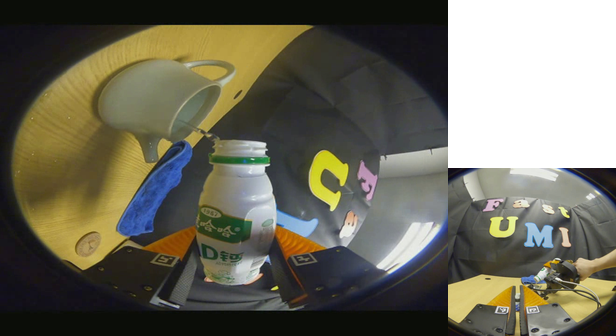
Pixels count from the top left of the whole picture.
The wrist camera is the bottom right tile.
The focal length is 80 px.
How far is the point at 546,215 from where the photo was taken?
3.075ft

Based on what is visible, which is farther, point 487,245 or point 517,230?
point 517,230

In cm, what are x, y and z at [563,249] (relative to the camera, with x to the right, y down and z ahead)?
(42.0, -3.7, 92.5)

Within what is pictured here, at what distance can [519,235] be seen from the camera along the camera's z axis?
2.629 ft

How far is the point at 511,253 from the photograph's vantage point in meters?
0.765

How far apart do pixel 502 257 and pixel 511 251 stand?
12.3 cm

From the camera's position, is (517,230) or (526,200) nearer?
(517,230)

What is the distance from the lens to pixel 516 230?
80.1 cm

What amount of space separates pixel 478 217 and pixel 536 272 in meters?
1.063

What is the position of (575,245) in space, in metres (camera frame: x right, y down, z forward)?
(0.652, -0.115, 0.974)

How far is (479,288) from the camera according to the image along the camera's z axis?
13.30 inches

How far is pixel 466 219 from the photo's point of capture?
608 mm

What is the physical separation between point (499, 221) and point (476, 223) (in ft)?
0.962

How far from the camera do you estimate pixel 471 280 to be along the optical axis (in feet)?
1.371

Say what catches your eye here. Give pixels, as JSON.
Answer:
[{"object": "lid", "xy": [517, 296]}]

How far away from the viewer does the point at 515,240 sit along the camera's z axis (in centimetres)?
78.5

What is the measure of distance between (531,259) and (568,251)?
528 mm

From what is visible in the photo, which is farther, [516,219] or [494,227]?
[516,219]
